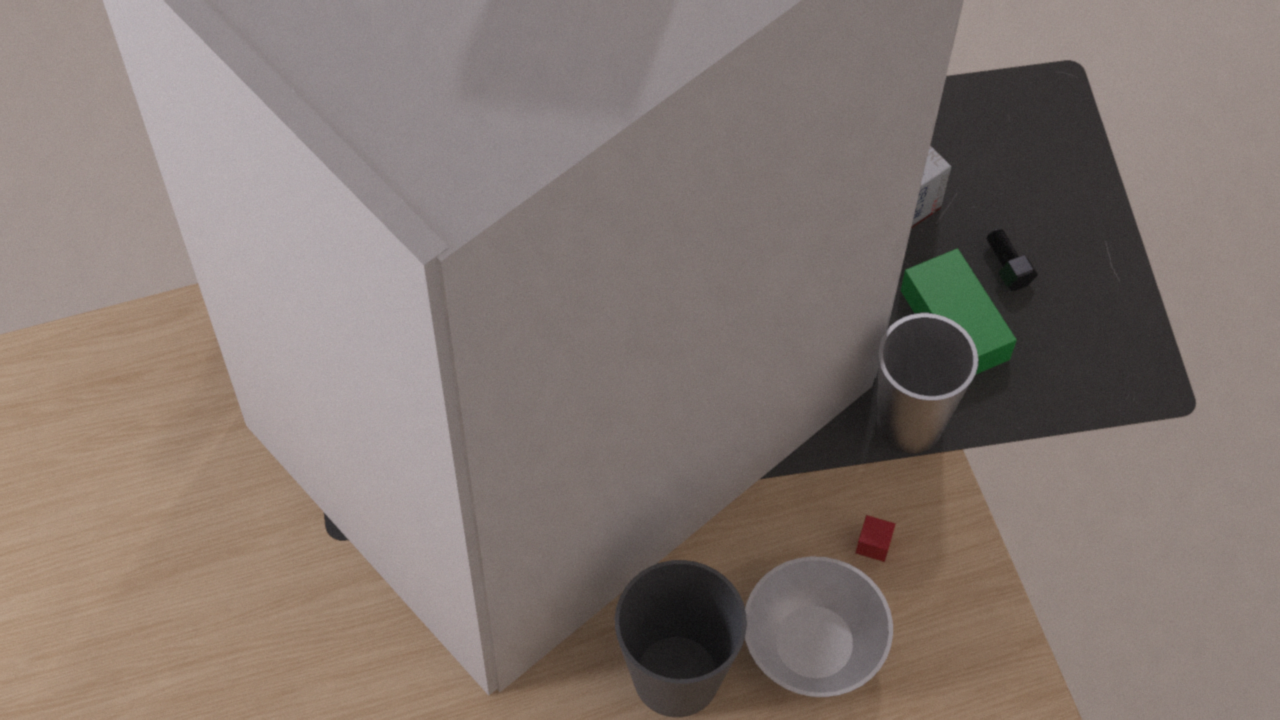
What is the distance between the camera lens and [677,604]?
148.4cm

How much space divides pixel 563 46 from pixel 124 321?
72.0cm

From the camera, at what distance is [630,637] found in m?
1.470

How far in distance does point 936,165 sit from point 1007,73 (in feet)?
0.563

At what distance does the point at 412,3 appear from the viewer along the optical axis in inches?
41.72

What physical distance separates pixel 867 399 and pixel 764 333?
0.275 m

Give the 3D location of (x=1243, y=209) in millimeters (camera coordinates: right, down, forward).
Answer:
(805, -201, 2770)

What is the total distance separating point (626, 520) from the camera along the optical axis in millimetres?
1437

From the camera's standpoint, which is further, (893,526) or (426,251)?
(893,526)

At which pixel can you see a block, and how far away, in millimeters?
(961, 304), 1630 millimeters

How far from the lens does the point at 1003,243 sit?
1673 millimetres

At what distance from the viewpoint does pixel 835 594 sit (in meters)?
1.532

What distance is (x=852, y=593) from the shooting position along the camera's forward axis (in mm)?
1525

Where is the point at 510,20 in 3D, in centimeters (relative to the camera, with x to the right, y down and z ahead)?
(-6.6, -17.2, 105.5)

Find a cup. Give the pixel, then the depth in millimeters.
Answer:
(679, 634), 1520 millimeters

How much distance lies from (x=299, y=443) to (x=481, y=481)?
316 mm

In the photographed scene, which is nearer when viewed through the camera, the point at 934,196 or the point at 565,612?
the point at 565,612

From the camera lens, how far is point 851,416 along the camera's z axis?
1617 millimetres
